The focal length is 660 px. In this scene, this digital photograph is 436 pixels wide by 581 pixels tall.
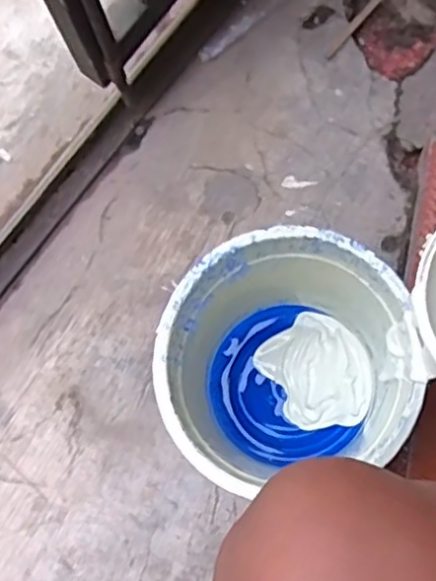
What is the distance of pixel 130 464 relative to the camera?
72.6cm

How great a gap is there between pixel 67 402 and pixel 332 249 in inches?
14.46

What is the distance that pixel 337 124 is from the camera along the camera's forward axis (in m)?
0.819

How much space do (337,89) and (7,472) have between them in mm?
595

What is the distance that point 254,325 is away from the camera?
74.3cm

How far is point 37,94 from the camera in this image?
0.860 metres

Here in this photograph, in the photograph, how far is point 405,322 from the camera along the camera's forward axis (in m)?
0.546

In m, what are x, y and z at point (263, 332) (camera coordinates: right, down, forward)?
(0.055, 0.051, 0.747)

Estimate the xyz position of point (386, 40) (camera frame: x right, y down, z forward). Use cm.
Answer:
(21.9, -31.4, 85.9)

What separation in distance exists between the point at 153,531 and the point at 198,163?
0.432 m

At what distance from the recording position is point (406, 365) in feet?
1.806

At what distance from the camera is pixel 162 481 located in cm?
71.3

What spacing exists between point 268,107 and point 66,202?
0.270 meters

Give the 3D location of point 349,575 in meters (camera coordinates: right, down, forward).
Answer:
(0.053, 0.115, 0.249)

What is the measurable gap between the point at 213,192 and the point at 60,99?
22.1cm

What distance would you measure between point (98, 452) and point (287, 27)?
1.867 feet

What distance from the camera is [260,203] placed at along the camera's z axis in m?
0.801

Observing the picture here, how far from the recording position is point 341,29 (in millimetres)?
861
